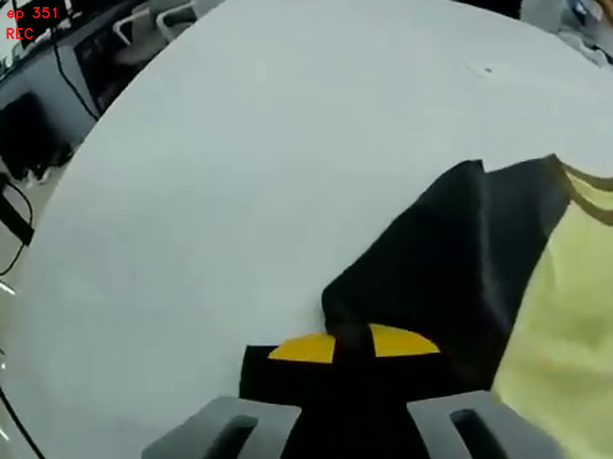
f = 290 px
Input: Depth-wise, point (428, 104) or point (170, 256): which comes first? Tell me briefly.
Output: Looks like point (170, 256).
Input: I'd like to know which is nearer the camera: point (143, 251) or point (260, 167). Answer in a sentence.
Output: That's point (143, 251).
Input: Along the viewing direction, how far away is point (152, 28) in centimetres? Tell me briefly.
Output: Estimated at 127 cm.
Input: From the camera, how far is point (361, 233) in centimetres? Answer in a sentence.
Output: It's 16 cm away.
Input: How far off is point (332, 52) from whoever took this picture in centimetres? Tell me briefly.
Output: Roughly 30 cm from the viewpoint.
